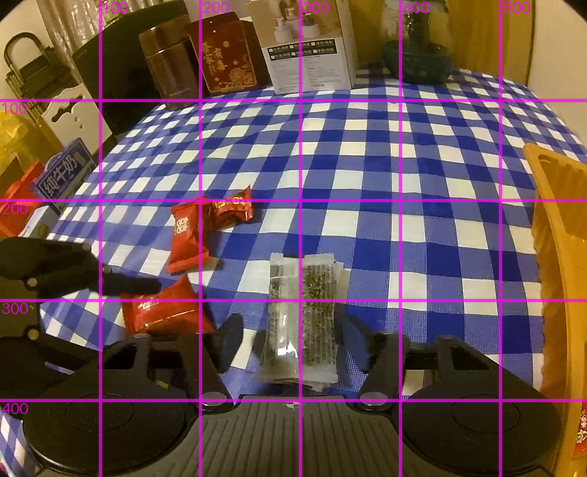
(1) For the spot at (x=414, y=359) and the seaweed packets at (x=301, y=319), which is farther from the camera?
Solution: the seaweed packets at (x=301, y=319)
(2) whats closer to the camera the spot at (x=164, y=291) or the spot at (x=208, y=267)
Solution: the spot at (x=164, y=291)
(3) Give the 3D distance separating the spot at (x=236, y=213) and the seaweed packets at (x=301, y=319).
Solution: 13.3 cm
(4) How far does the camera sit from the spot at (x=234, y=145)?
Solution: 33.3 cm
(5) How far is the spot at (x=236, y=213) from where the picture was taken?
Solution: 23.9 cm
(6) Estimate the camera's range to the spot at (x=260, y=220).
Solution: 24.2 cm
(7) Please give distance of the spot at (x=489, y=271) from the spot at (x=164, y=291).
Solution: 24.0 cm
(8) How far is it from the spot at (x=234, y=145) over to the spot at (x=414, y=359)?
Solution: 33.0 cm
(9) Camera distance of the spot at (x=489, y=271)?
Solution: 16.6 cm
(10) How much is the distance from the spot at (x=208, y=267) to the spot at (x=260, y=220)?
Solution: 6.2 cm
